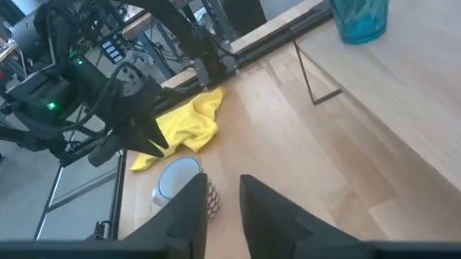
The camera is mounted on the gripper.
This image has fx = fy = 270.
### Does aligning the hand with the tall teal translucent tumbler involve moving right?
yes

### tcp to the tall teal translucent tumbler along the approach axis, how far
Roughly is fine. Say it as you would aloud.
thirty-two centimetres

